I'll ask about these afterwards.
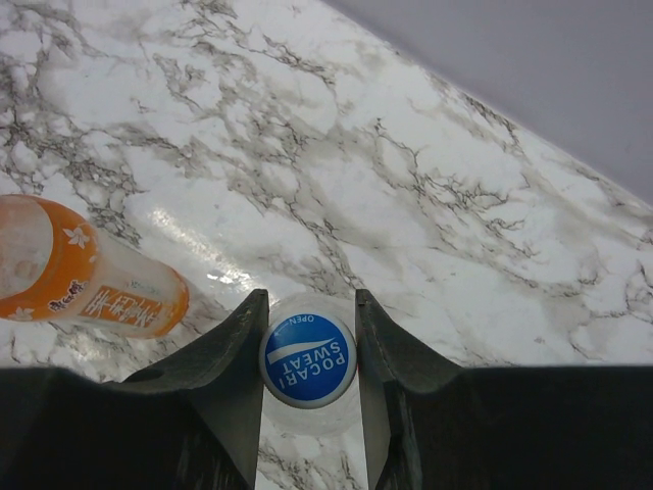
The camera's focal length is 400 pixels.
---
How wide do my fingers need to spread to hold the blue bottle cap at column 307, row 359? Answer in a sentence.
Edge to edge, the blue bottle cap at column 307, row 359 spans 3 centimetres.

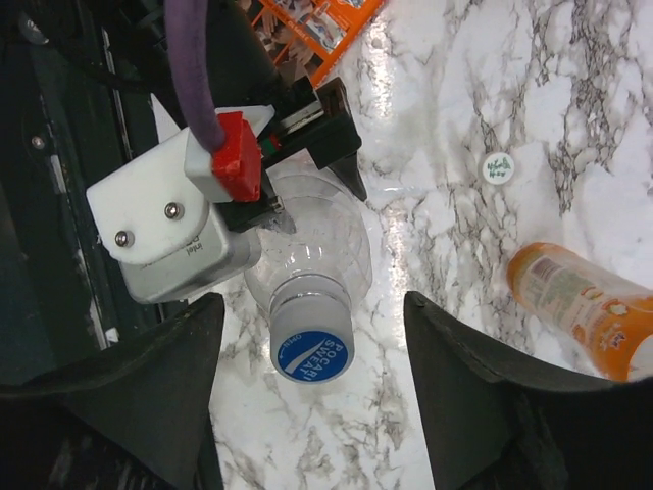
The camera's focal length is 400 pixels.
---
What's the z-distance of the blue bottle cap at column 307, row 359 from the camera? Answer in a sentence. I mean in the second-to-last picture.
The camera is separated from the blue bottle cap at column 307, row 359 by 12 centimetres.

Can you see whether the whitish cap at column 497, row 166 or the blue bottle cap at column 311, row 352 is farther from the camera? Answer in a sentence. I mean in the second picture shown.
When the whitish cap at column 497, row 166 and the blue bottle cap at column 311, row 352 are compared by camera distance, the farther is the whitish cap.

